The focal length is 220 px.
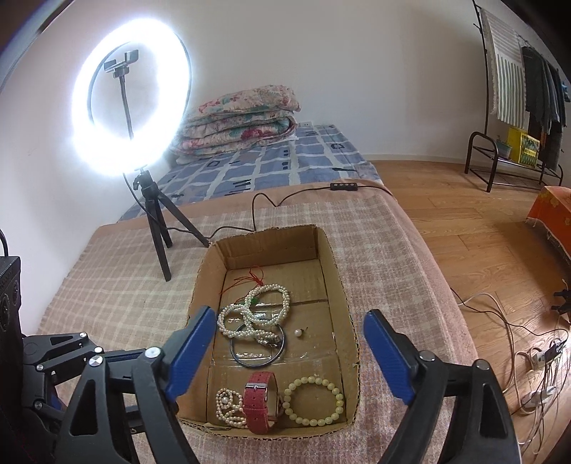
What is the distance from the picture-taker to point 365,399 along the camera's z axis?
0.182 metres

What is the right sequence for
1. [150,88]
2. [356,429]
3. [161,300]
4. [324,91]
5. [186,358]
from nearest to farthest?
1. [186,358]
2. [356,429]
3. [150,88]
4. [161,300]
5. [324,91]

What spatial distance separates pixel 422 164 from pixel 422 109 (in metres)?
0.460

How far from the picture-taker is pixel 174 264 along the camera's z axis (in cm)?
40.5

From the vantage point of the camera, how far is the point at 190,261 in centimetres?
40.1

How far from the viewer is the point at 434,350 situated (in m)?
0.196

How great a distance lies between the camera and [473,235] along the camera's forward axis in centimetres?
76.8

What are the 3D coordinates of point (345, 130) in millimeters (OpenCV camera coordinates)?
(427, -871, 1414)

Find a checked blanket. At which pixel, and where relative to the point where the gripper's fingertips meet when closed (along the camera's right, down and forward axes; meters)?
(118,286), offset (-0.377, 0.047, 0.248)

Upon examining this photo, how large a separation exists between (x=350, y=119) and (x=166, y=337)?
5.410 ft

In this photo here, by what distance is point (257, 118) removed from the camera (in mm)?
957

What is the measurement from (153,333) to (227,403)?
17.4cm

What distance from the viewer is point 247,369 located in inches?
8.82

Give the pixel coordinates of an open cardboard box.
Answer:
[337, 278]

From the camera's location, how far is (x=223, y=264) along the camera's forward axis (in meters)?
0.346

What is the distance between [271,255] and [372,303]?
0.549 ft

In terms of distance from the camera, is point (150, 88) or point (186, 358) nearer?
point (186, 358)

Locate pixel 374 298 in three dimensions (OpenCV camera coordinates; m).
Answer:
(0.118, 0.068, 0.277)

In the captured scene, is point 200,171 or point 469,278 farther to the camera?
point 200,171
